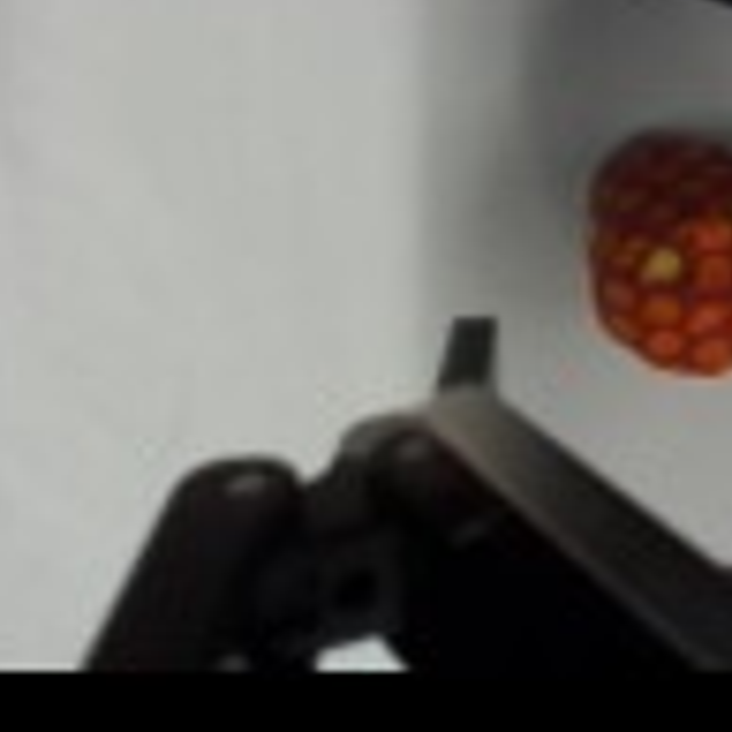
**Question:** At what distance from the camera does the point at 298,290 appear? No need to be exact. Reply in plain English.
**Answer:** About 0.33 metres from the camera.

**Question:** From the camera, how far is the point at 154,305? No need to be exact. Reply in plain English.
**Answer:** Looks like 0.34 metres.

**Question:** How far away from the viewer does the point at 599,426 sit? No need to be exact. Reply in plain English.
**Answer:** Approximately 0.33 metres.

